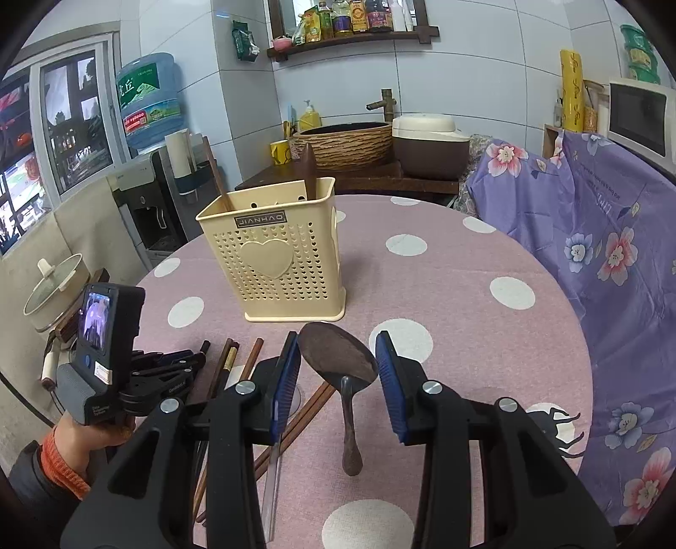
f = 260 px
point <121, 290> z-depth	14.4 centimeters.
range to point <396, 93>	92.7 centimeters.
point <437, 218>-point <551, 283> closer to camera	Point <551, 283>.
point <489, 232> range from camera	43.2 centimeters.
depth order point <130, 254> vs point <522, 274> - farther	Point <130, 254>.
